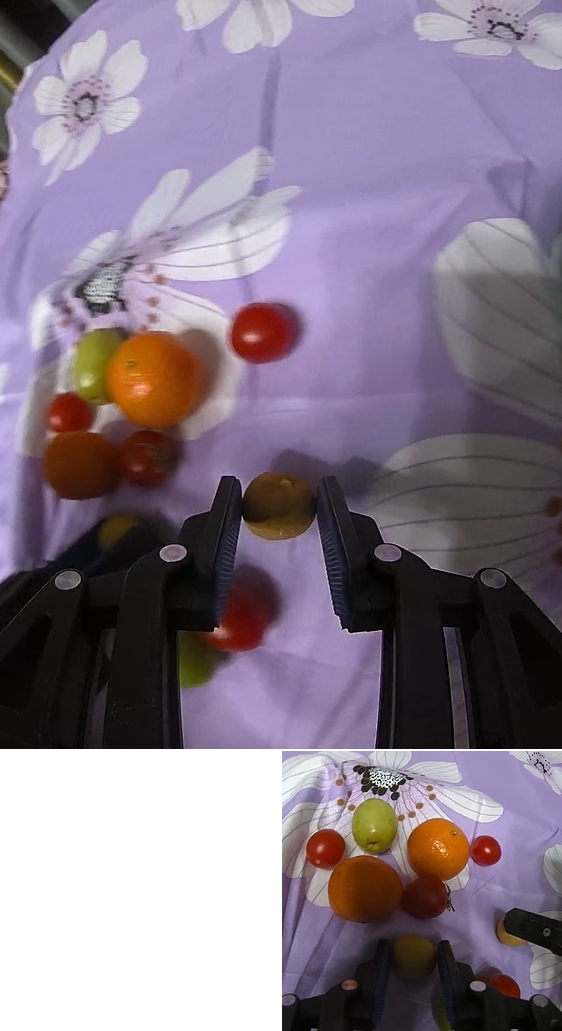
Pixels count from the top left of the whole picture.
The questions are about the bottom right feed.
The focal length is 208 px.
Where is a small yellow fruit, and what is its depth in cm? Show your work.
Location: (413, 955)
Opposite edges: (413, 934), (416, 980)
Span in pixels = sqrt((416 - 413)**2 + (980 - 934)**2) = 46 px
Real span ~ 2.6 cm
Distance from the camera = focal length * real span / span in pixels = 208 * 2.6 / 46 = 11.8 cm
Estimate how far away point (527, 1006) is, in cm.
6.5
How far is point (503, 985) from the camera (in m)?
0.11
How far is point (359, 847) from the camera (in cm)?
14.2
